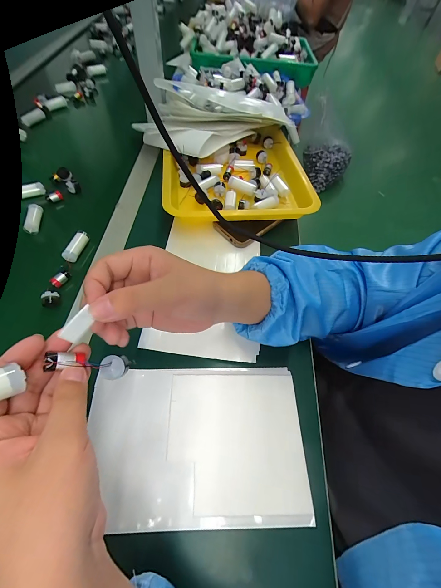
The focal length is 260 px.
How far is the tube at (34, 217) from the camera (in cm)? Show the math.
Opposite edges: (36, 204), (29, 234)
Physical size ≈ 5.3 cm
Size in the image = sqrt((36 - 29)^2 + (234 - 204)^2) = 31 px
Distance = focal length * physical size / size in the image = 260 * 5.3 / 31 = 44.5 cm
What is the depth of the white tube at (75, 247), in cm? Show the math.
Opposite edges: (86, 233), (66, 261)
Physical size ≈ 5.5 cm
Size in the image = sqrt((86 - 66)^2 + (261 - 233)^2) = 34 px
Distance = focal length * physical size / size in the image = 260 * 5.5 / 34 = 42.1 cm
